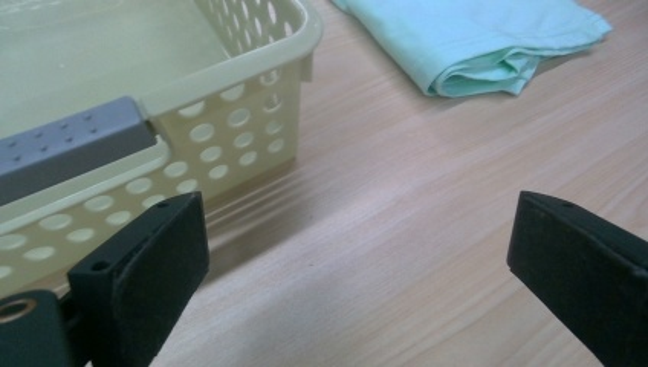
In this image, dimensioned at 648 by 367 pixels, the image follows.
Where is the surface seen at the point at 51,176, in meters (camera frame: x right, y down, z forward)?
(-0.073, -0.002, 0.088)

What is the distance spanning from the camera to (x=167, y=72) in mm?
210

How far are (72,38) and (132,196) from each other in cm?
16.2

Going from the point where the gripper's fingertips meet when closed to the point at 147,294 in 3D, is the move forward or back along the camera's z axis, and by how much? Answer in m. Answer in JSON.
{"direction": "back", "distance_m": 0.047}

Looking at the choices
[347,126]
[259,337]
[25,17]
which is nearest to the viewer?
[259,337]

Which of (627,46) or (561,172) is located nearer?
(561,172)

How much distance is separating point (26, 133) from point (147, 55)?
154 mm

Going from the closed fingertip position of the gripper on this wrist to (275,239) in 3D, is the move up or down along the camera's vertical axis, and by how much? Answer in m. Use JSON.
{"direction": "down", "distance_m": 0.020}

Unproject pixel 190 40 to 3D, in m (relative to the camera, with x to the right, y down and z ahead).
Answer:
(-0.091, -0.097, 0.223)

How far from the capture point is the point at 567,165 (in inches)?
7.71

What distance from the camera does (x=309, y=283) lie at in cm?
15.4

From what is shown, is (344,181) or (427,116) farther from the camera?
(427,116)

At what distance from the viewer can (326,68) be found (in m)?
0.22

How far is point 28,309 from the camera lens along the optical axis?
5.5 centimetres

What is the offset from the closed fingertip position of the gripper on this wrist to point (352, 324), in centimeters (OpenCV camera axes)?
(0.3, 5.5, 3.3)

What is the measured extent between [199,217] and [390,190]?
0.12 m

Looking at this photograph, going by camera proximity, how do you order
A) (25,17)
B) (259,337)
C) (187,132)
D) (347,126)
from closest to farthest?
(187,132) < (259,337) < (347,126) < (25,17)

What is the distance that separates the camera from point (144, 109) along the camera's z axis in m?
0.09

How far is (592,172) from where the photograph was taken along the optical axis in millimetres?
195

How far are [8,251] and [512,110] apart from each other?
266 mm

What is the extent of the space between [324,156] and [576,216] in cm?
13.0

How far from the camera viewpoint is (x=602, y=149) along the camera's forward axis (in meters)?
0.20

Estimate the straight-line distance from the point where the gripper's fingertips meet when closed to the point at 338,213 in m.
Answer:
0.06

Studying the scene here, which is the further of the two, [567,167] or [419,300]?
[567,167]

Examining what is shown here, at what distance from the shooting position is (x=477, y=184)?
0.610 ft

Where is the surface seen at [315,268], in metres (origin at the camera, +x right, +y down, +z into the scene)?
(-0.004, 0.040, 0.158)

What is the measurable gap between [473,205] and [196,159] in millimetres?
142
